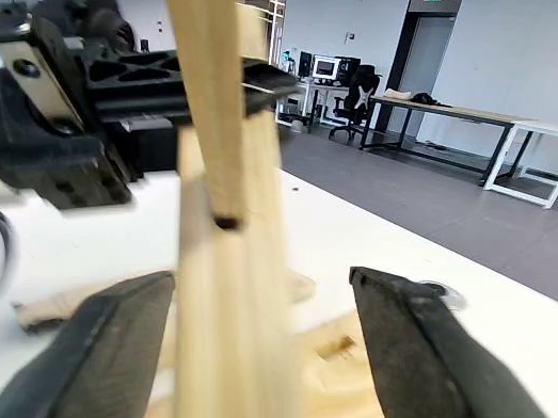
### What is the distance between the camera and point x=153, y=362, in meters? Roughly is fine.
I'd say 0.08 m.

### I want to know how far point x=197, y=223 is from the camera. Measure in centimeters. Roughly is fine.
About 13 cm from the camera.

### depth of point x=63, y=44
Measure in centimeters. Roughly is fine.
It's 12 cm away.

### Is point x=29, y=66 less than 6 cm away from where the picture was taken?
no

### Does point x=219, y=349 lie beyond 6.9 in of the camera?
no

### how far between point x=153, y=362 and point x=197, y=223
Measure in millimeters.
They're about 56 mm apart.

